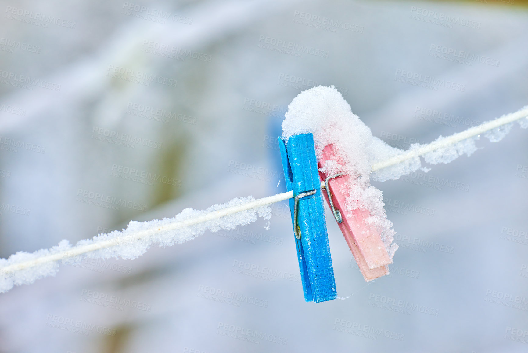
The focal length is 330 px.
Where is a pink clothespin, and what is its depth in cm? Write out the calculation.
Pixel: (355, 224)
Opposite edges: (323, 149), (380, 276)
Apparent span = √((380 − 323)² + (276 − 149)²) = 139 px
Physical span ≈ 6.0 cm
Depth = focal length × physical span / apparent span = 330 × 6.0 / 139 = 14.2 cm
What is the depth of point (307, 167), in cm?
14.1
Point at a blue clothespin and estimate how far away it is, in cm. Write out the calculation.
Pixel: (309, 217)
Opposite edges: (296, 135), (321, 300)
Apparent span = √((321 − 296)² + (300 − 135)²) = 167 px
Physical span ≈ 7.1 cm
Depth = focal length × physical span / apparent span = 330 × 7.1 / 167 = 14.0 cm
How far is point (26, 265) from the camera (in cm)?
14.0
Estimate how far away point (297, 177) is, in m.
0.14
